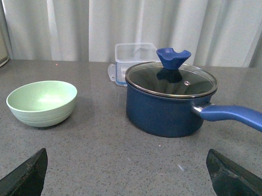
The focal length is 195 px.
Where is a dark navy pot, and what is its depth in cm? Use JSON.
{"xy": [170, 100], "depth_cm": 31.7}
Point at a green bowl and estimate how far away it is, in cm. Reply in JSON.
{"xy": [42, 103], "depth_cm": 44.2}
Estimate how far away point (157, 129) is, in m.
0.359
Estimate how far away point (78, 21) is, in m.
0.713
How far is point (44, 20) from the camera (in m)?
0.718
